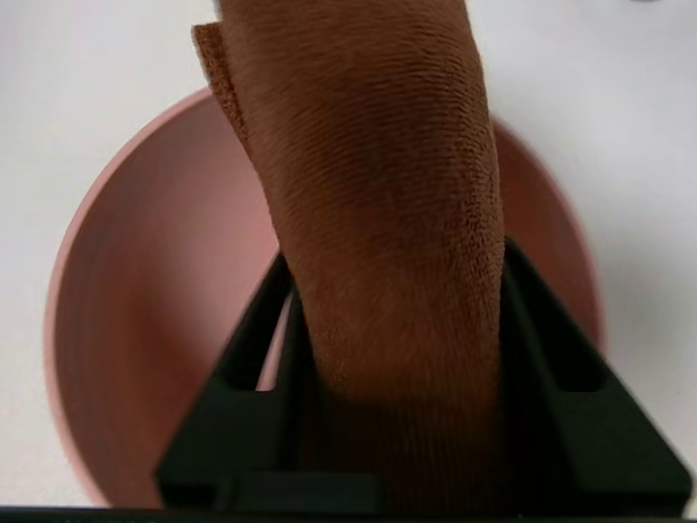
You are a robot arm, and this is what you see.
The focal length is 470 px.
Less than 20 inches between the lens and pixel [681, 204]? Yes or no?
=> Yes.
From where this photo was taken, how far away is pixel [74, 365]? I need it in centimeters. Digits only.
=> 12.1
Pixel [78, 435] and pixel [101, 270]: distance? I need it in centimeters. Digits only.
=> 4.3
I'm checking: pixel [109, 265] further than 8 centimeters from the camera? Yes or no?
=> Yes.
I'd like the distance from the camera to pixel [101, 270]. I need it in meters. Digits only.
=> 0.131
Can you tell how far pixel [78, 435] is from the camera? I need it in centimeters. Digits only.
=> 11.5
